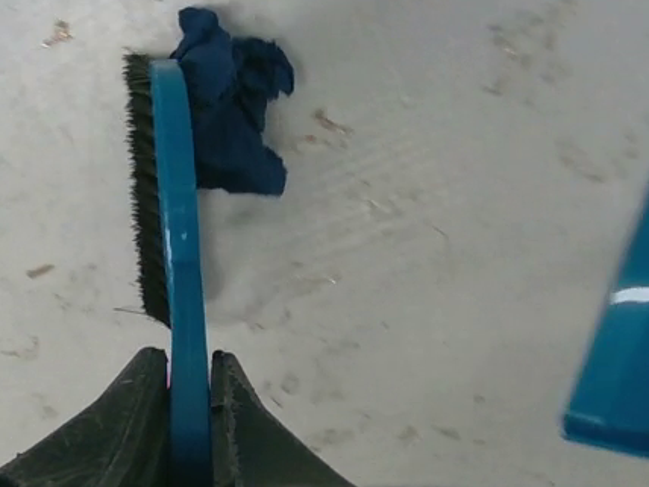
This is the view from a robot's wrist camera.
Which is nearer to the camera, would you say: the spot at (x=267, y=84) or the spot at (x=234, y=414)?
Options: the spot at (x=267, y=84) | the spot at (x=234, y=414)
the spot at (x=234, y=414)
Length of the straight line joining the spot at (x=267, y=84) and the spot at (x=172, y=380)?
Options: 41 millimeters | 131 millimeters | 73 millimeters
131 millimeters
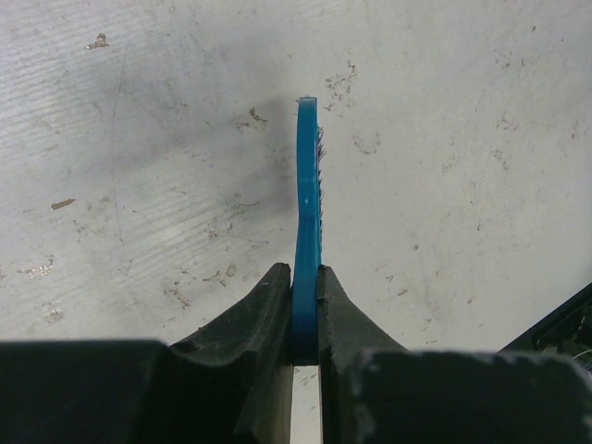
Which is nearer to the camera, would you say: the spot at (x=282, y=123) or the spot at (x=474, y=191)?
Options: the spot at (x=282, y=123) | the spot at (x=474, y=191)
the spot at (x=282, y=123)
Length of the straight line joining the spot at (x=529, y=330) and the spot at (x=474, y=191)?
Options: 335 millimeters | 230 millimeters
230 millimeters
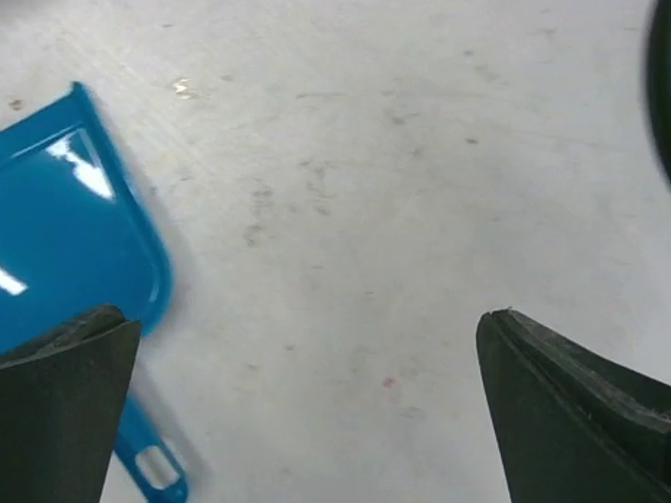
Which is nearer to the camera, would you say: the spot at (x=109, y=220) or the spot at (x=585, y=108)?
Options: the spot at (x=109, y=220) | the spot at (x=585, y=108)
the spot at (x=109, y=220)
Length of the straight line joining the spot at (x=497, y=361) and the spot at (x=585, y=108)?
Options: 1958 millimeters | 249 millimeters | 985 millimeters | 496 millimeters
249 millimeters
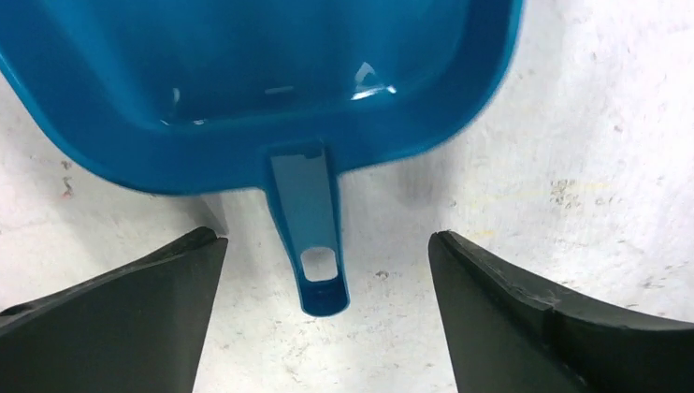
Which is nearer to the camera, would you say: the spot at (x=555, y=269) or the spot at (x=294, y=190)?
Options: the spot at (x=555, y=269) | the spot at (x=294, y=190)
the spot at (x=294, y=190)
Length of the straight line joining the spot at (x=555, y=269) and the spot at (x=294, y=190)?
Options: 51 millimeters | 101 millimeters | 144 millimeters | 72 millimeters
144 millimeters
